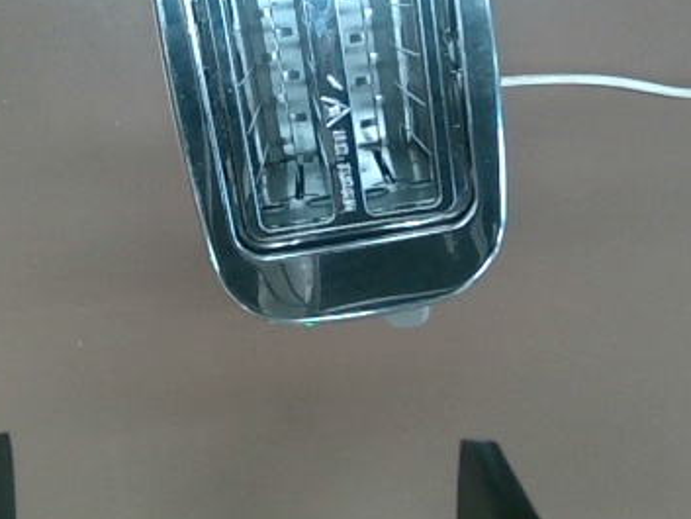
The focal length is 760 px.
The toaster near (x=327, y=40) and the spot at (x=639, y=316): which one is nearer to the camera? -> The toaster near (x=327, y=40)
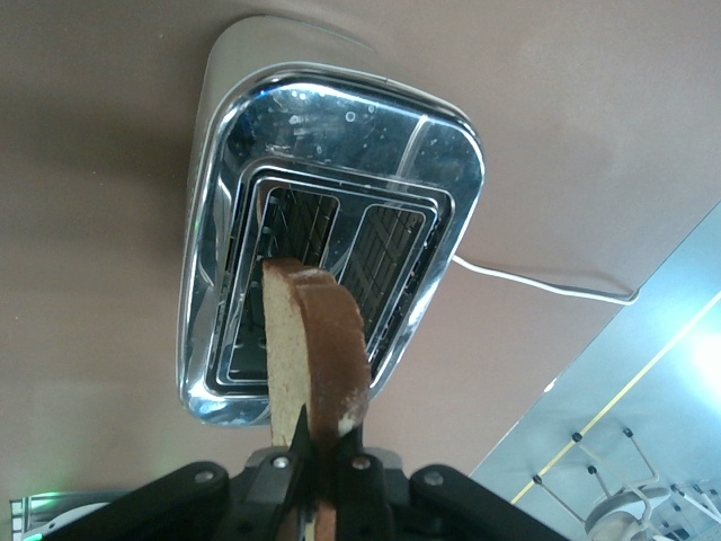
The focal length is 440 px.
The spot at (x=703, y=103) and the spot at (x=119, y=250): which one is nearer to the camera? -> The spot at (x=119, y=250)
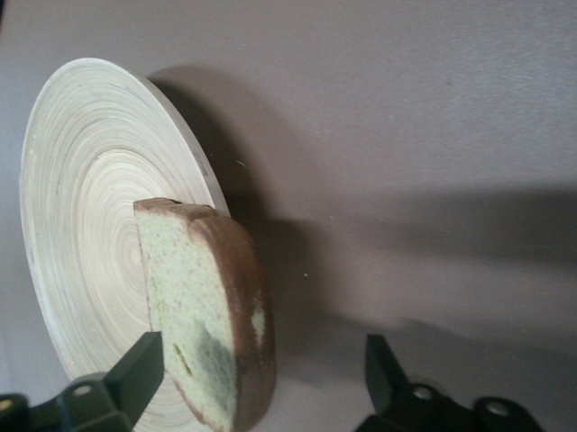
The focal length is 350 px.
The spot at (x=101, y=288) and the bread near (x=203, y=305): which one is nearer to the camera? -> The bread near (x=203, y=305)
